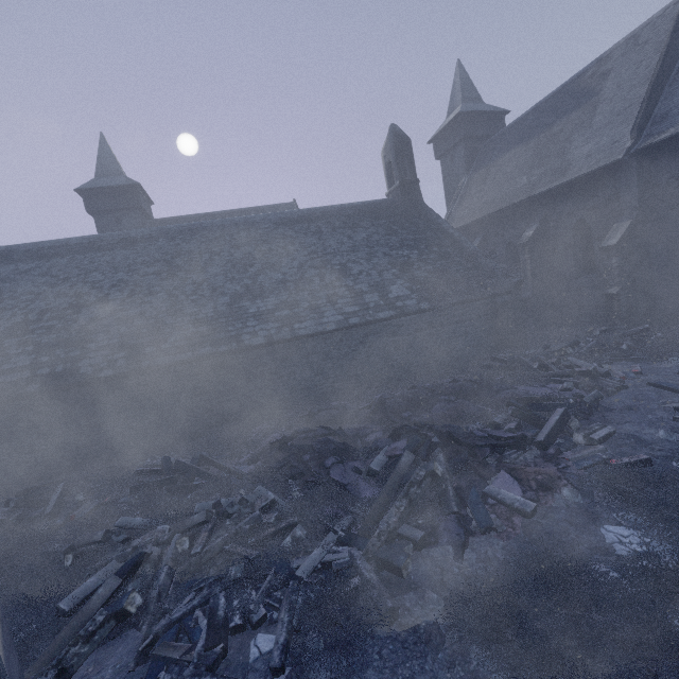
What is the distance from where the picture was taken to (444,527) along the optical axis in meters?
5.25

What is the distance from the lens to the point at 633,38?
50.5ft

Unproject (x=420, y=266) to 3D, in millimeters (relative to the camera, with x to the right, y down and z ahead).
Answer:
(3713, -3325, 15531)

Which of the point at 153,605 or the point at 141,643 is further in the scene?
the point at 153,605

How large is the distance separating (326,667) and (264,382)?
936 centimetres

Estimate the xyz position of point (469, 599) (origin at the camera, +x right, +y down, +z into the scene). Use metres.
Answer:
(1.43, 2.87, 3.74)

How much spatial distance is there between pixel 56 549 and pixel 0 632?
4375 millimetres

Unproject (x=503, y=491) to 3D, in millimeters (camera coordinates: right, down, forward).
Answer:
(2740, 2545, 5676)

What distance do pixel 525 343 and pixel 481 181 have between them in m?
13.9

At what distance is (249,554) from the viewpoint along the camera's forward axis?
16.7 ft

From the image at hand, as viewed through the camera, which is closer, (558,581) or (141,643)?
(558,581)

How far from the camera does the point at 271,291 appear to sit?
13.9 m

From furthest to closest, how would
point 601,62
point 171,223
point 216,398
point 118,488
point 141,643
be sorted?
point 171,223
point 601,62
point 216,398
point 118,488
point 141,643

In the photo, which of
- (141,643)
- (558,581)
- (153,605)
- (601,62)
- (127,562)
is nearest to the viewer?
(558,581)

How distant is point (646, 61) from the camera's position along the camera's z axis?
14.2 m

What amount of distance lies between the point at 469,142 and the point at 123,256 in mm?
24592

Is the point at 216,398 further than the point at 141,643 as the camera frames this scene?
Yes

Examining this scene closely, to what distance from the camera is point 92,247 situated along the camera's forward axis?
15867 millimetres

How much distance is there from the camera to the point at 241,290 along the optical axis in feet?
45.6

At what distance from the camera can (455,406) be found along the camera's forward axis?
9.13 m

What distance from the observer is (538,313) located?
57.9ft

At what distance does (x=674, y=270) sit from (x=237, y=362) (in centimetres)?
1675

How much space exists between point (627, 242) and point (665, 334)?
3831 mm
